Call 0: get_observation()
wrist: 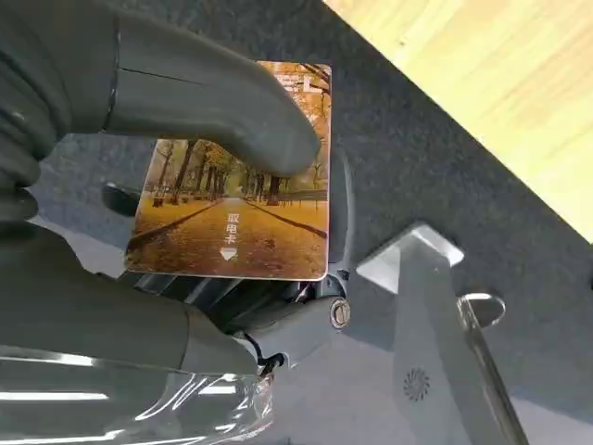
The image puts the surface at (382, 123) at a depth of 44.1in.
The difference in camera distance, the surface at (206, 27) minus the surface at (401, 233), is -18.8in.
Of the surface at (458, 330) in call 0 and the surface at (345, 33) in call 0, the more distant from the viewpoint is the surface at (458, 330) in call 0.
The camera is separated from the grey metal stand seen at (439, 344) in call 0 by 43.9in.
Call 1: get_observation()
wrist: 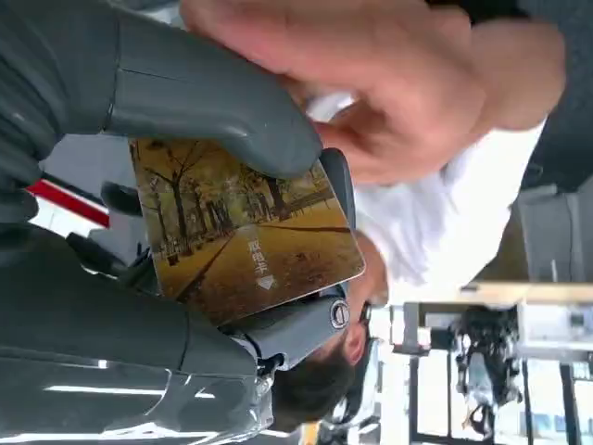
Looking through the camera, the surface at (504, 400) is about 119.9in away.
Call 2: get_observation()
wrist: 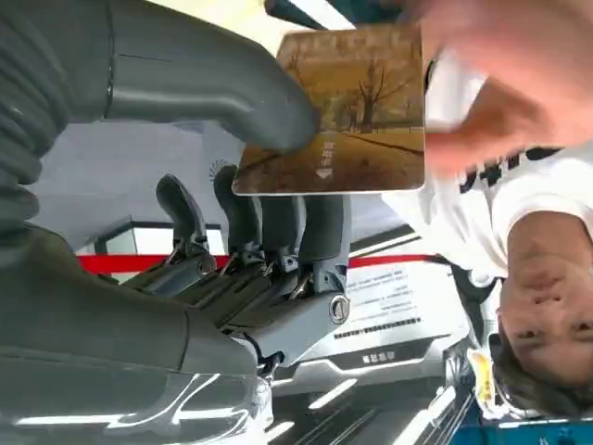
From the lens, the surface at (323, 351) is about 284.9in away.
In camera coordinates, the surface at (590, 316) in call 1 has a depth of 77.1in.
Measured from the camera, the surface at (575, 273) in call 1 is 79.6in away.
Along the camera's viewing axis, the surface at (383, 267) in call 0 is 59.6in out.
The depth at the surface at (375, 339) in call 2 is 266.1in.
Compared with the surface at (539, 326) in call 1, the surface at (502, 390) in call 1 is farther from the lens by 41.2in.
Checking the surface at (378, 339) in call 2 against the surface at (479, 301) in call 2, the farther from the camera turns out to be the surface at (378, 339) in call 2.
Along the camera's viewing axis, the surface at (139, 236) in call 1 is 47.7in out.
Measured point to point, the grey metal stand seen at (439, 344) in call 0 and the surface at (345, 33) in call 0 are 34.0in apart.
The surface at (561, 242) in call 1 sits 82.3in from the camera.
